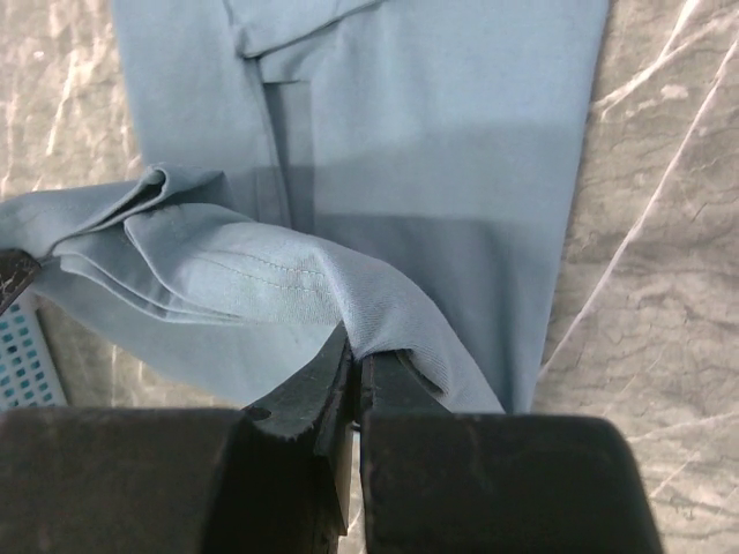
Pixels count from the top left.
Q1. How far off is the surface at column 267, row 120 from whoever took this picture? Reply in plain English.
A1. Somewhere near 9.8 inches.

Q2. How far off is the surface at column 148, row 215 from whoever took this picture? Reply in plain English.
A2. Somewhere near 7.1 inches.

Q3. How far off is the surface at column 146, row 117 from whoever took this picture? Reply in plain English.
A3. Somewhere near 11.2 inches.

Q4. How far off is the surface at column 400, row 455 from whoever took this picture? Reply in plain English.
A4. Somewhere near 1.2 inches.

